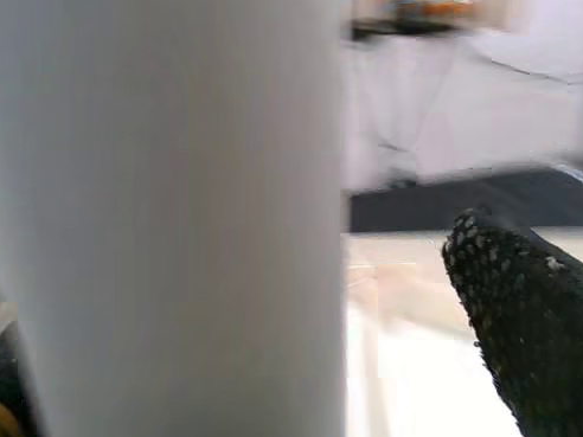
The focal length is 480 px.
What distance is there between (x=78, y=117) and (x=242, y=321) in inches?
1.15

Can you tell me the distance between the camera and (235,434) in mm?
63

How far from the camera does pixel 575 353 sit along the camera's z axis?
6.6cm

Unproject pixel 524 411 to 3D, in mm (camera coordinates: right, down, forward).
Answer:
(35, 29, 75)

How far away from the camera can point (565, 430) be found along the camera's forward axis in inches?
2.61

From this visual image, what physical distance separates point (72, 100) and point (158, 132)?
0.036 ft

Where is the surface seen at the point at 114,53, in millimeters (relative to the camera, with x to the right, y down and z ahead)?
(-19, -17, 49)

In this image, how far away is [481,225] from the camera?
0.093m

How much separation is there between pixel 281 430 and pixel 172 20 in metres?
0.053

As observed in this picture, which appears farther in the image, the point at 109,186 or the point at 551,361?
the point at 551,361

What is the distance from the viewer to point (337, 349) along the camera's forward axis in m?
0.072

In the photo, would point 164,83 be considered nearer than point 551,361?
Yes

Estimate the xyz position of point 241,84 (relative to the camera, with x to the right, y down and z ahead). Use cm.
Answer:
(-0.5, -1.4, 4.9)

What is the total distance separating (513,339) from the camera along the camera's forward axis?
78mm

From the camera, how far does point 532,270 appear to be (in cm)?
7.8

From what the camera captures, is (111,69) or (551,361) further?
(551,361)

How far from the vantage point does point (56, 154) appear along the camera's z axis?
47mm

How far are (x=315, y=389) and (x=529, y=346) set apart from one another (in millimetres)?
33

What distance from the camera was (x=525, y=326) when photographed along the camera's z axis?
0.076 m
